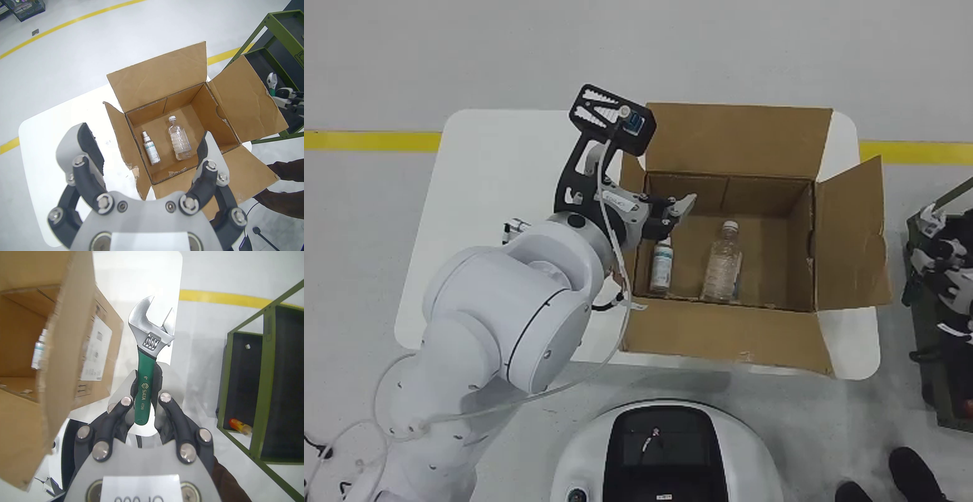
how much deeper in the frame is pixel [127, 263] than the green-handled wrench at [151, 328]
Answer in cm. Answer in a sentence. I'd say 23.8 centimetres.
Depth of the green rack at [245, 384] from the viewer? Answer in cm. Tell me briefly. Somewhere near 76.4 centimetres.
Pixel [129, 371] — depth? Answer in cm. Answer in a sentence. I'd estimate 34.9 centimetres.
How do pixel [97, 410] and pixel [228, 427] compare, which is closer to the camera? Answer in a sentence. It looks like pixel [97, 410] is nearer.
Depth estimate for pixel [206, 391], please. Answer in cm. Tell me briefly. About 91.1 centimetres from the camera.
